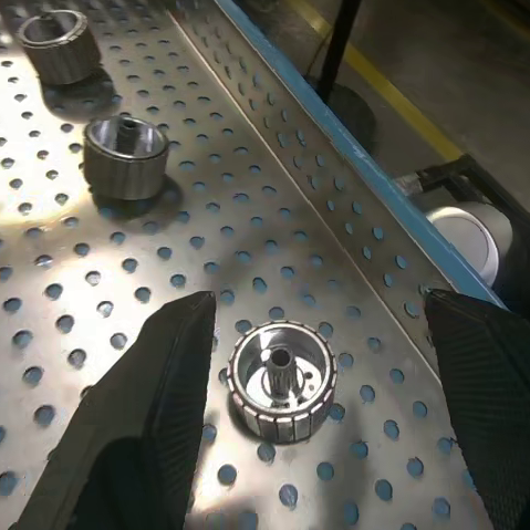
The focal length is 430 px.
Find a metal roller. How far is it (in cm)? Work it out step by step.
Position in the image: (58, 41)
Edge pixels: (30, 59), (91, 34)
Size in the image = sqrt((91 - 30)^2 + (59 - 34)^2) = 66 px
Actual size: about 3.2 cm
Distance = focal length * actual size / size in the image = 430 * 3.2 / 66 = 20.8 cm
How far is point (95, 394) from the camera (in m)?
0.067
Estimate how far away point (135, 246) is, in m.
0.175
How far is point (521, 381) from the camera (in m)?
0.065
